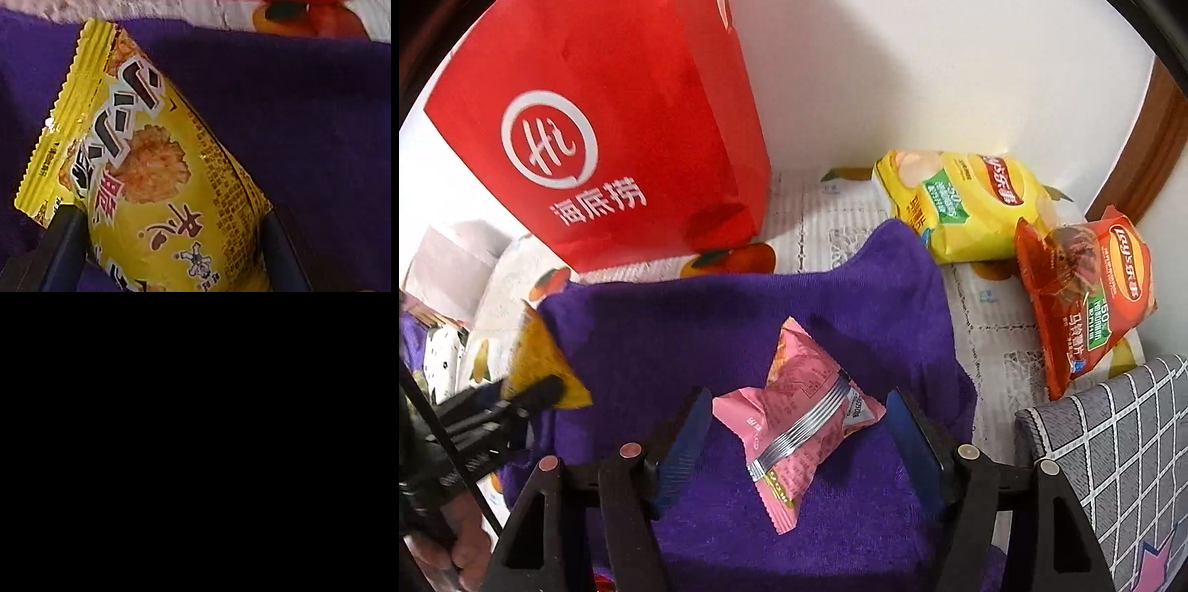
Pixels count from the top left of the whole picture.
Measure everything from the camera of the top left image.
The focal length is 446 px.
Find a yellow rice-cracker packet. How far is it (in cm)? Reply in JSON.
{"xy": [154, 192], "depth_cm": 9.6}
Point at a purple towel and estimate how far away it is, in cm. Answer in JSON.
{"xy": [341, 107], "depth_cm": 20.7}
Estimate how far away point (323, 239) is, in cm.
18.0
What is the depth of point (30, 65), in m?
0.161
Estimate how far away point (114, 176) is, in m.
0.099
